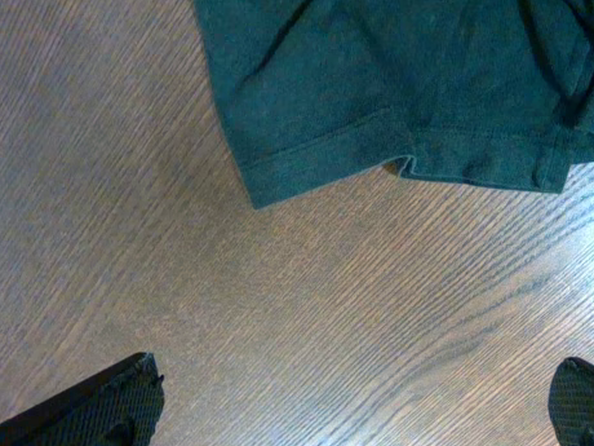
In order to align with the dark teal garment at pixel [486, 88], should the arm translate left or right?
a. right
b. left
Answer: a.
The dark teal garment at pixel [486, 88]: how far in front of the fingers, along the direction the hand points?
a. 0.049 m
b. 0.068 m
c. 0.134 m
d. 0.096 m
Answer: c.
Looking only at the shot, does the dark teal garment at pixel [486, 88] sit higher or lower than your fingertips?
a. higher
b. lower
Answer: a.
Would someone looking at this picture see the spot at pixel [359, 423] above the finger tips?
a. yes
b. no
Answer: b.
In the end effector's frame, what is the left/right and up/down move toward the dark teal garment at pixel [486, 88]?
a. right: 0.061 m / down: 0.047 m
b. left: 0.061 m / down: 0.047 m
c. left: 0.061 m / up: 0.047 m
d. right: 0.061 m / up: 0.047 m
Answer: d.
